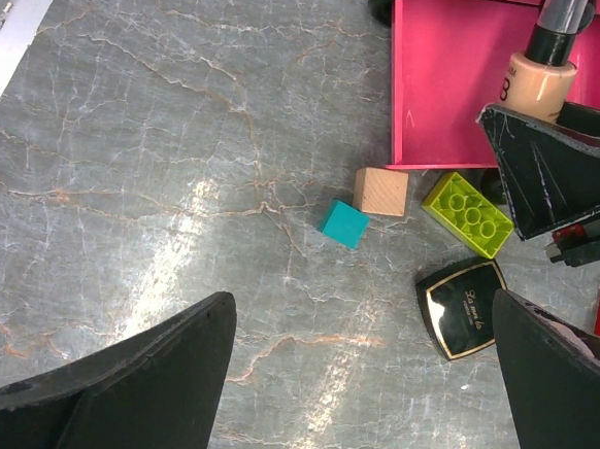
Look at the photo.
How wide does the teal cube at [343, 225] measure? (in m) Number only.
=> 0.028
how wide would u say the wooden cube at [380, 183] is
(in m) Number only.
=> 0.035
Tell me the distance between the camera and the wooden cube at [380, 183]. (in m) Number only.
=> 0.297
